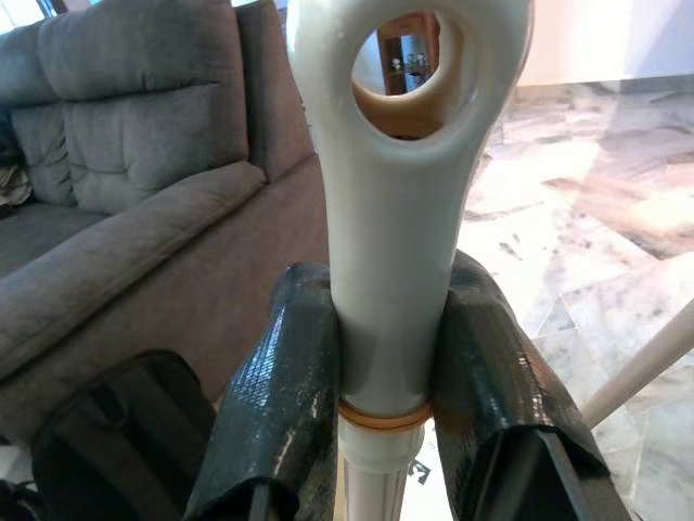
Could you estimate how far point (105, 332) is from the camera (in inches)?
29.96

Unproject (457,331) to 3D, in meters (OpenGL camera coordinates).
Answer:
(0.018, -0.012, -0.075)

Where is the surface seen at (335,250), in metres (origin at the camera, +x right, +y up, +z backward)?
(-0.002, 0.001, -0.072)

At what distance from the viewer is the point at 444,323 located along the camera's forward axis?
7.9 centimetres

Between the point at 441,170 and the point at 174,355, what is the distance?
86.1cm

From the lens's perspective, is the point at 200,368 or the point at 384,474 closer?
the point at 384,474

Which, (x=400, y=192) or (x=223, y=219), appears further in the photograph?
(x=223, y=219)

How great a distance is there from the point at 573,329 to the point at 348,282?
3.654 feet

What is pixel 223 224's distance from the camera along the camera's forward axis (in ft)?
2.943

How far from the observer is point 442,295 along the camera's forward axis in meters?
0.077

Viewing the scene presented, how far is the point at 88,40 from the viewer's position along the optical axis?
96.5cm

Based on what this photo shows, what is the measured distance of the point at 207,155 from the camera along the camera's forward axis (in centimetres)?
92.2

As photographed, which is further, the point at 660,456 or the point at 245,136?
the point at 245,136

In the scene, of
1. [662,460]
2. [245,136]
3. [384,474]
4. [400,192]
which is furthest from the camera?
[245,136]

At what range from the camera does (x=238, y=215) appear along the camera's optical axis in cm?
92.3

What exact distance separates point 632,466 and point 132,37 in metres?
1.236

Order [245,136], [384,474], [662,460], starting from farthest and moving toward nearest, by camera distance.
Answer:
[245,136]
[662,460]
[384,474]

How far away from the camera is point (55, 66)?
3.666 ft

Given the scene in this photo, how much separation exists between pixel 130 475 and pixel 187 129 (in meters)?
0.648

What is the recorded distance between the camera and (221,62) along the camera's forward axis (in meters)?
0.875

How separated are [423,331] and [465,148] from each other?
0.033 metres

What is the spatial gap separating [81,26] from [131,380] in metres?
0.779

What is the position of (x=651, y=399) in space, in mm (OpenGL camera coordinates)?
(591, -277, -861)
